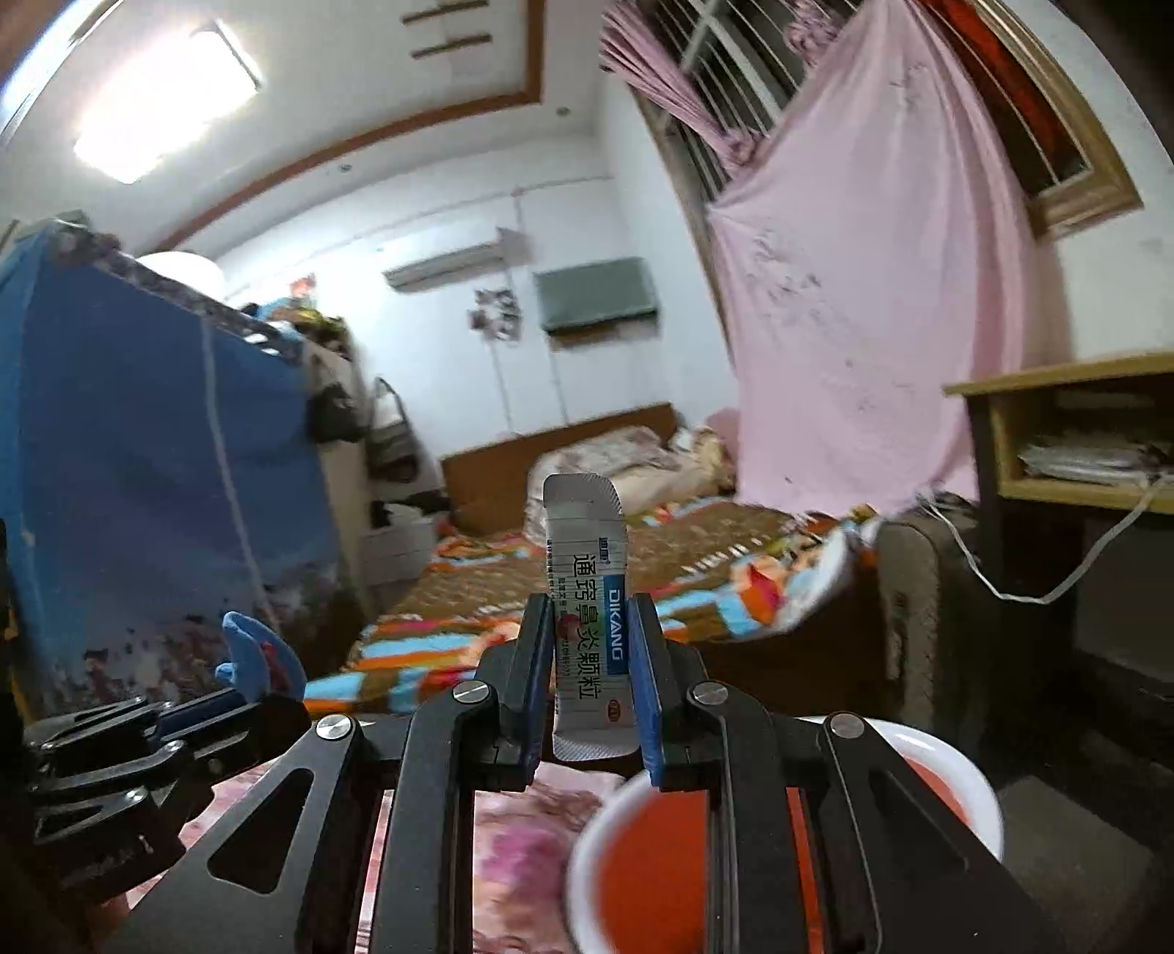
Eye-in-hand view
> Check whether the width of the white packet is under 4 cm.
yes
